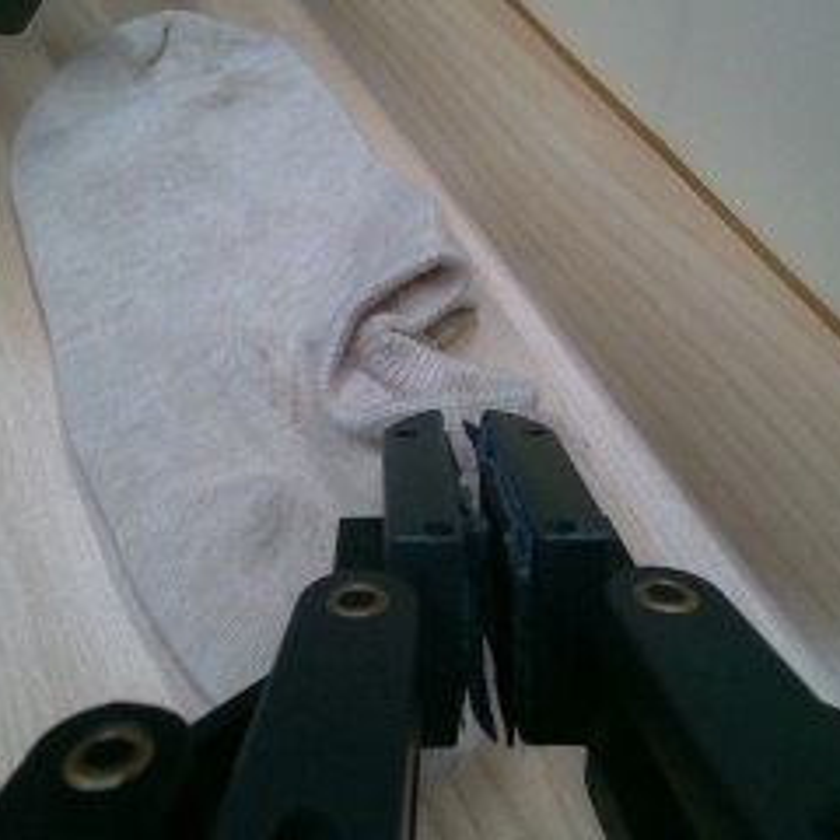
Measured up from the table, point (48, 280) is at zero millimetres.
